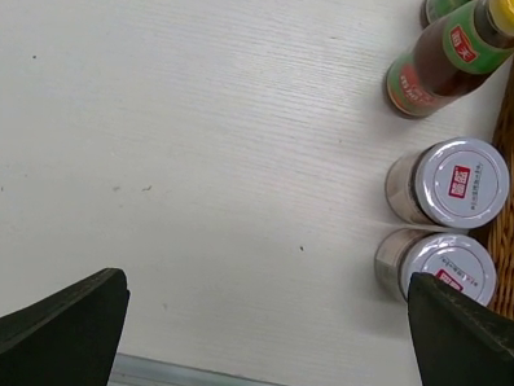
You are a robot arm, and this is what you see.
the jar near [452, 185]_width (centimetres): 6
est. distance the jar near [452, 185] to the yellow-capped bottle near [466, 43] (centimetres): 9
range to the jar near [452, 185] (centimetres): 33
